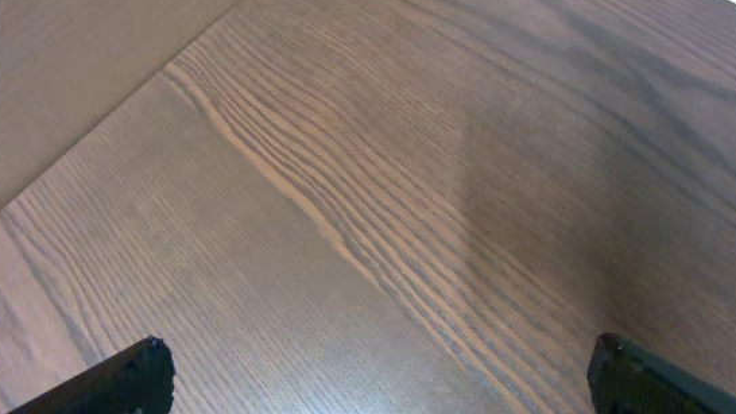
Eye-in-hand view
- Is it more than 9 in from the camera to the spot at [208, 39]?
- yep
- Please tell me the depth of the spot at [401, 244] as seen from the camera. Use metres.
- 0.317 m or so.
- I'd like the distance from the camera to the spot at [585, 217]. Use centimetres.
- Depth: 30.1 cm.
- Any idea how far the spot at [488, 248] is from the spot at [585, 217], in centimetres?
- That's roughly 7.0 cm.
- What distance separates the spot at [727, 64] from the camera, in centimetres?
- Around 32.0 cm.
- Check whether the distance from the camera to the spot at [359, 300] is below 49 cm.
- yep
